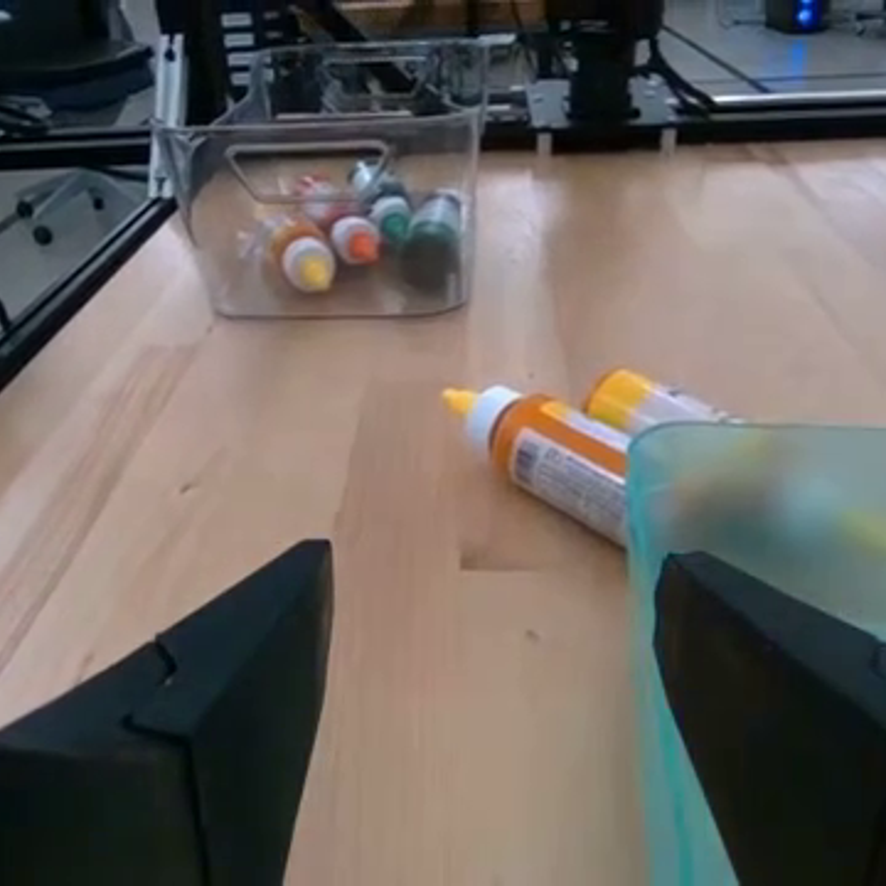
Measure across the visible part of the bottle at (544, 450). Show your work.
Real span ≈ 3.4 cm
Edge pixels: (522, 489), (568, 410)
Span in pixels = √((568 - 522)² + (489 - 410)²) = 91 px
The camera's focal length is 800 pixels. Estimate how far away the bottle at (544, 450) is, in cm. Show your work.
Distance from the camera = focal length × real span / span in pixels = 800 × 3.4 / 91 = 29.9 cm
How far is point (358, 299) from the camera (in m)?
0.44
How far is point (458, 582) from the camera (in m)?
0.27
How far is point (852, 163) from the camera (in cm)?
62.8
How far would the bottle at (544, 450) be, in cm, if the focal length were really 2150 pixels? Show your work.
Distance from the camera = focal length × real span / span in pixels = 2150 × 3.4 / 91 = 80.3 cm
